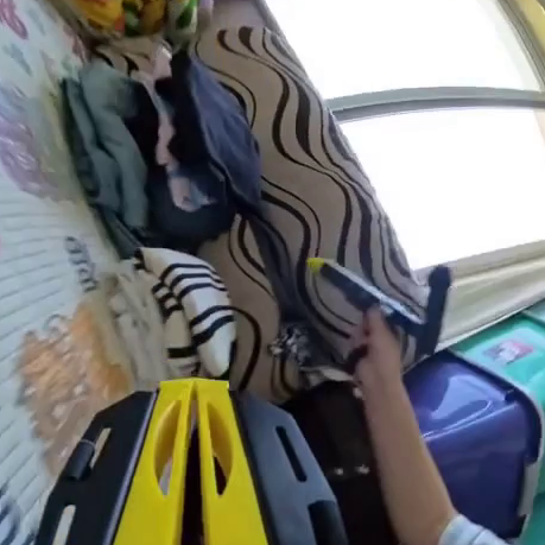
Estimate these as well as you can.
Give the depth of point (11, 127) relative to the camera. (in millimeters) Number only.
310
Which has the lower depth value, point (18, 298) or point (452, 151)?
point (18, 298)
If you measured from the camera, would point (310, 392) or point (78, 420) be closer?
point (78, 420)
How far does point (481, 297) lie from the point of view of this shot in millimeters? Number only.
1153
